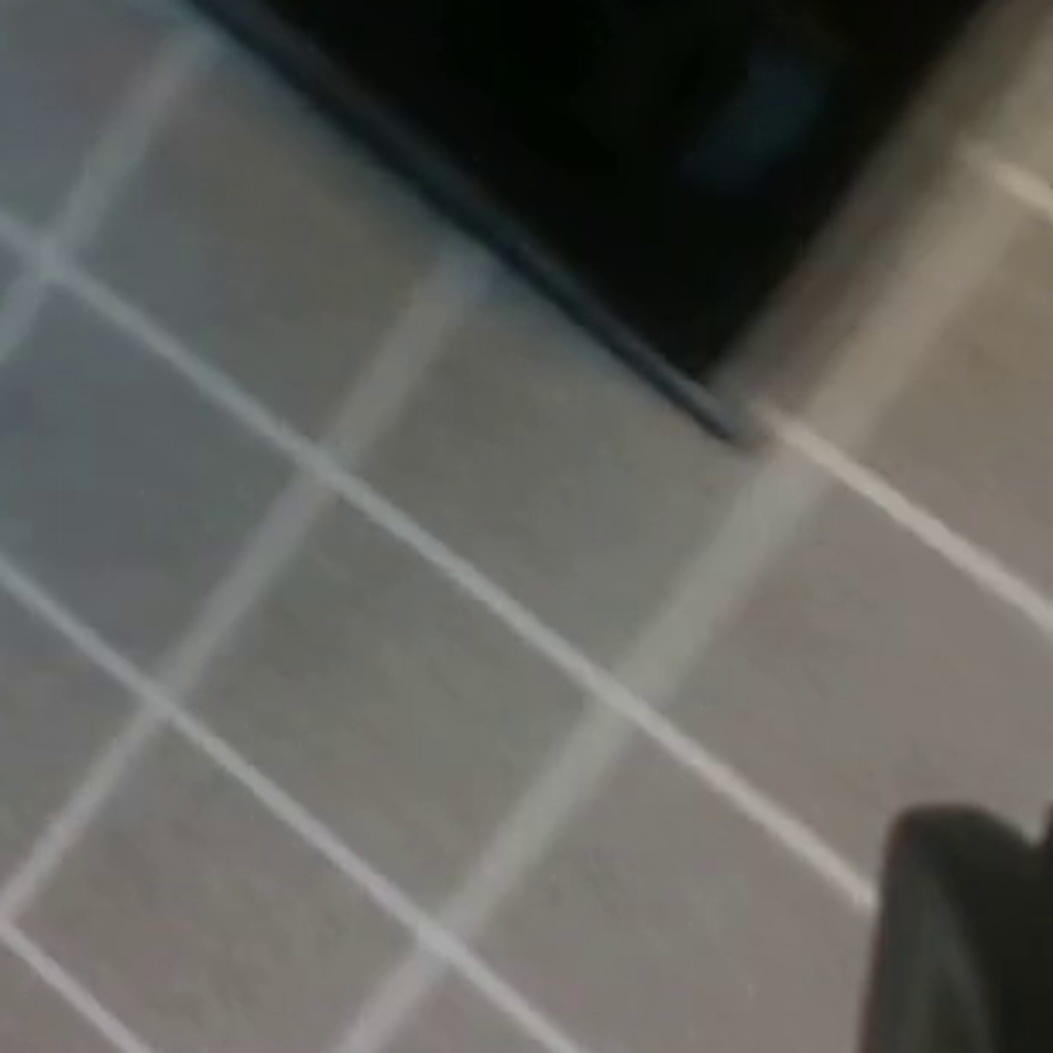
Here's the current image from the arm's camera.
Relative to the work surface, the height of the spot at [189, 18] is 0.0 inches.
